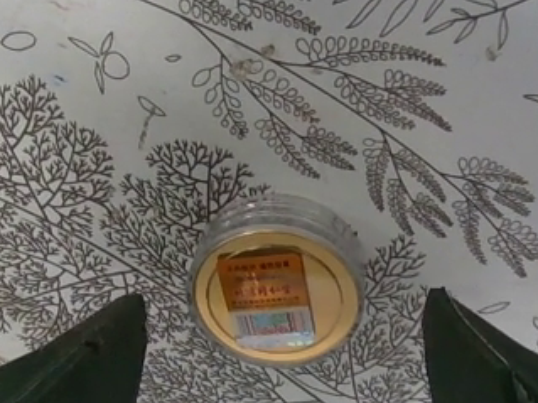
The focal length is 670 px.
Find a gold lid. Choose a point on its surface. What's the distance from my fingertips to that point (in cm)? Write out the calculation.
Where the fingertips would meet: pixel (284, 308), depth: about 14.9 cm
Gold lid: pixel (321, 321), depth: about 14.7 cm
Forward = object depth - fingertip depth = 14.7 - 14.9 = -0.2 cm
Right of the fingertips: about 0.8 cm
Down from the fingertips: about 0.3 cm
Straight-line distance = sqrt(forward^2 + right^2 + down^2) = sqrt((-0.2)^2 + 0.8^2 + 0.3^2) = 0.9 cm
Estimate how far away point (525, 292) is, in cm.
15.6
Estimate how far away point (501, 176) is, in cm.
14.1
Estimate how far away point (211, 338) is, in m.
0.15
